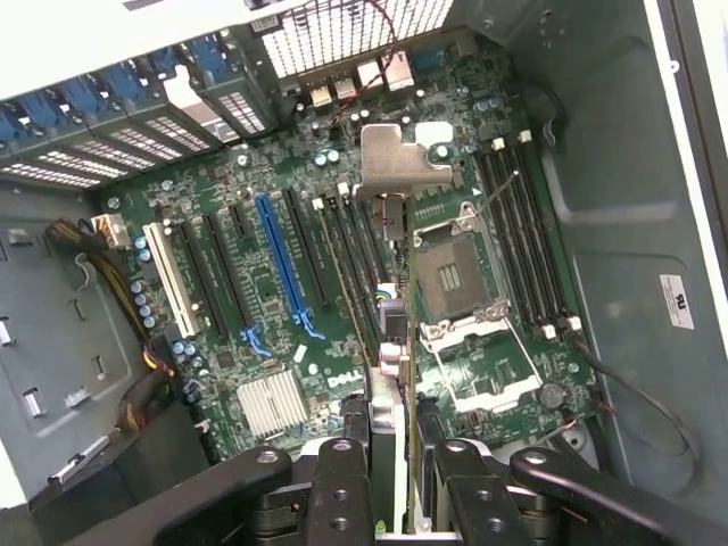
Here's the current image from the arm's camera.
Is the gap between the camera and the green motherboard seen at (217, 341) smaller than 81 centimeters? True or false? -> True.
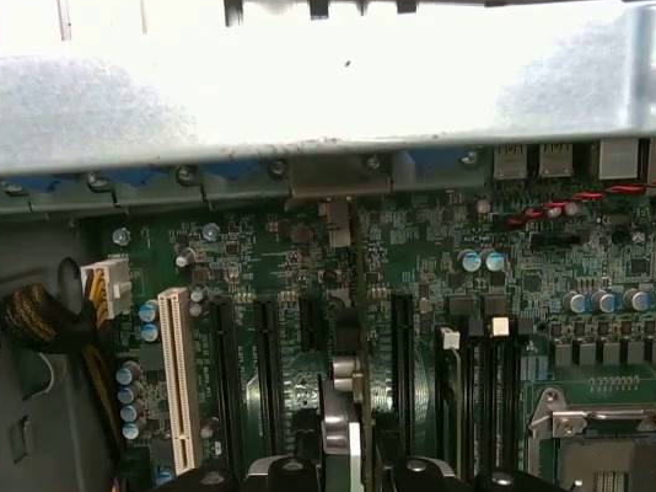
Is the gap between the camera and point (219, 202) smaller than 5 centimeters? True or false? -> False.
